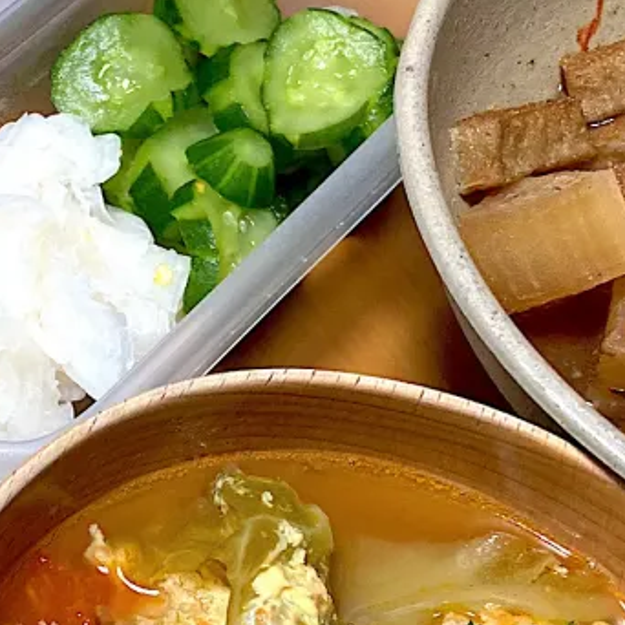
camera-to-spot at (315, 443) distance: 29.9 centimetres
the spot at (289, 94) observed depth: 36.1 centimetres
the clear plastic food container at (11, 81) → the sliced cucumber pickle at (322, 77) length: 6.2 centimetres
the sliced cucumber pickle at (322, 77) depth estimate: 36.0 centimetres
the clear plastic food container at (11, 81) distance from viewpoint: 37.9 centimetres
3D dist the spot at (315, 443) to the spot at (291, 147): 8.2 centimetres
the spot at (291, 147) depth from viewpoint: 36.1 centimetres
